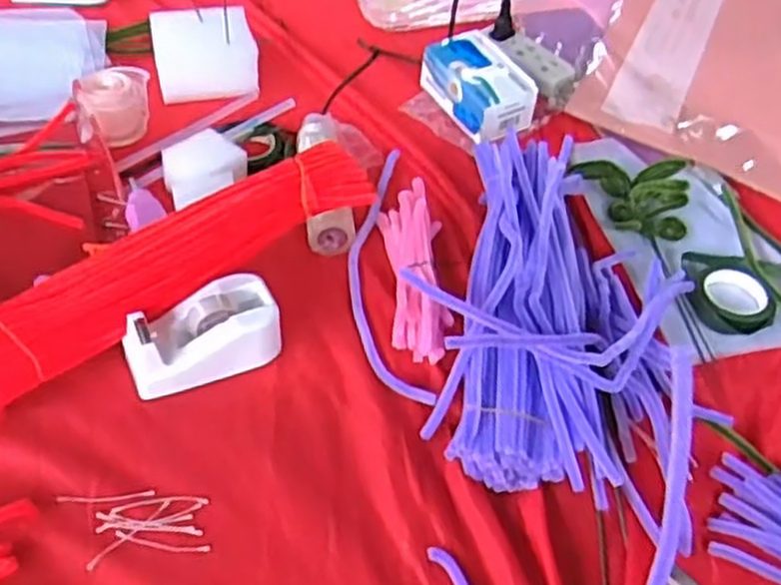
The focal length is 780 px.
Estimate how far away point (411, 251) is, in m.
0.580
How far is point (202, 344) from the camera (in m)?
0.506
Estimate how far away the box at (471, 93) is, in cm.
73.5
